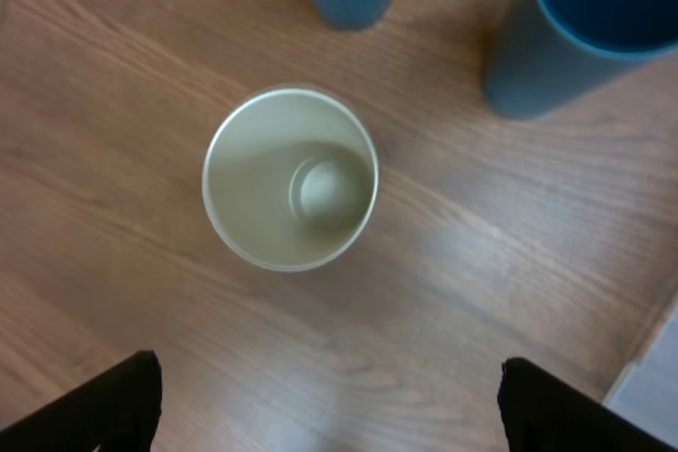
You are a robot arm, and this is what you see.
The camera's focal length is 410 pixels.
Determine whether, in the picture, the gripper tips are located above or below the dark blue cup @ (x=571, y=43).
below
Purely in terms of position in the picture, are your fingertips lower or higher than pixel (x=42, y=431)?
higher
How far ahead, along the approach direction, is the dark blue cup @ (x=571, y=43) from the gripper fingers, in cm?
13.3
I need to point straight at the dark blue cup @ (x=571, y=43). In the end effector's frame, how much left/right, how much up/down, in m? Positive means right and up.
(0.109, 0.066)
